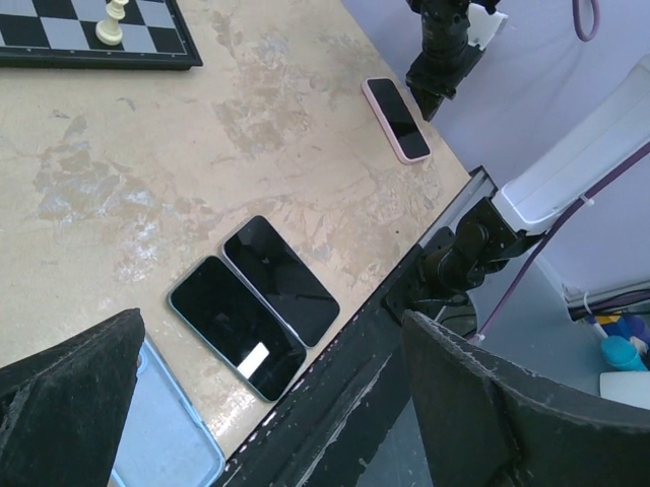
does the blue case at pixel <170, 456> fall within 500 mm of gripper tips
yep

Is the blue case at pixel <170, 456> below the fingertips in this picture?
yep

